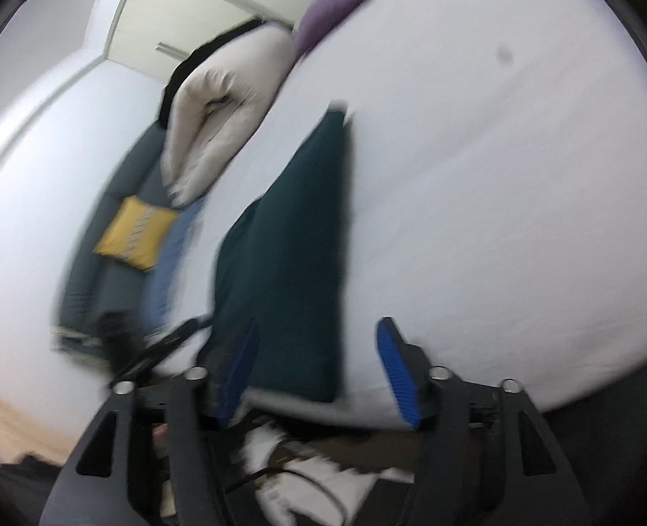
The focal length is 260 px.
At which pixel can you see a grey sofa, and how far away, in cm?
(114, 198), 130.4 cm

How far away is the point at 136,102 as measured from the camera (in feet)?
5.282

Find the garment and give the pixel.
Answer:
(290,260)

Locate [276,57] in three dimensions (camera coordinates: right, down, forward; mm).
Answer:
(-178, -803, 757)

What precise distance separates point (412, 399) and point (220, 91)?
95.4 cm

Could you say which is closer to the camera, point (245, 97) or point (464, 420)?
point (464, 420)

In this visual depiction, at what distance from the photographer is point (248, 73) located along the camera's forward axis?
660mm

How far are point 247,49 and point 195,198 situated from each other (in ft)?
2.488

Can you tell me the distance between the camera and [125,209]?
125.0 cm

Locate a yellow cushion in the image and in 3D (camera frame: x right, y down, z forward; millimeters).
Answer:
(135, 235), at (-1117, -157, 1233)

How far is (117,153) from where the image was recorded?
4.976 ft

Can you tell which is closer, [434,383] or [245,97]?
[434,383]

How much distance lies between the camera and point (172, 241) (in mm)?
1124

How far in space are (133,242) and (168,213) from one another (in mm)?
296

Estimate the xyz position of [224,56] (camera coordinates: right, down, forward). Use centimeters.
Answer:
(-33.4, -70.8, 62.2)

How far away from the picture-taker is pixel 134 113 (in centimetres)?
160.8

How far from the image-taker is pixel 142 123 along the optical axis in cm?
165.4

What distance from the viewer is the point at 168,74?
67.77 inches

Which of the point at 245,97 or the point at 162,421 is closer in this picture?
the point at 162,421

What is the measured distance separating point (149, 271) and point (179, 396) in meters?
1.567
